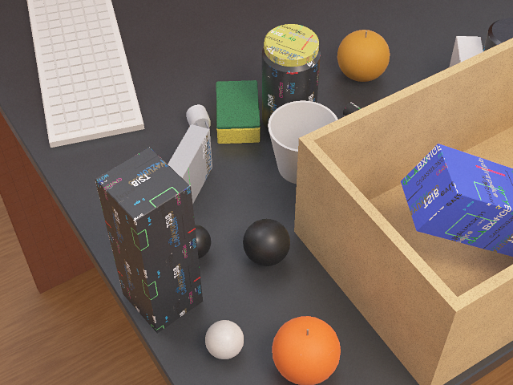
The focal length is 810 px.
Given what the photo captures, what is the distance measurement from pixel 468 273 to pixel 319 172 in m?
0.24

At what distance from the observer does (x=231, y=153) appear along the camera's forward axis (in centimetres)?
110.7

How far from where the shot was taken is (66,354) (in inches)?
76.56

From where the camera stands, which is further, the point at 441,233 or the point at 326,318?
the point at 326,318

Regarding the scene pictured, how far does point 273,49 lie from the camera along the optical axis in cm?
102.5

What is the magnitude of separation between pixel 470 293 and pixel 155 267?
315mm

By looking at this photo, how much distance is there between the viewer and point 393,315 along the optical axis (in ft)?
2.86

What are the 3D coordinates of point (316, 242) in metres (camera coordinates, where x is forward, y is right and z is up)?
(0.974, 0.071, -0.060)

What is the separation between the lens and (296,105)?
1060 millimetres

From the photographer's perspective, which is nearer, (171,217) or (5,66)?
(171,217)

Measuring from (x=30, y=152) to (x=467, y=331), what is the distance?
0.63 m

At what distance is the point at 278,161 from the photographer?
1.05 metres

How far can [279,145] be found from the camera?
1.01 m

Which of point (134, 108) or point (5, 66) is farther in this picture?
point (5, 66)

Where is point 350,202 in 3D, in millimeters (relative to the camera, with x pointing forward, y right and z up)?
(846, 98, -10)

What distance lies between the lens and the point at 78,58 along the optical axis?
3.959ft

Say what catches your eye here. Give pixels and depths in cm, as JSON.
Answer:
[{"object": "box", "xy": [152, 237], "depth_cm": 80.4}, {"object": "jar", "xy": [289, 67], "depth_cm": 102.6}]

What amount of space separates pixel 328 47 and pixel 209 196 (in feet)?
1.11
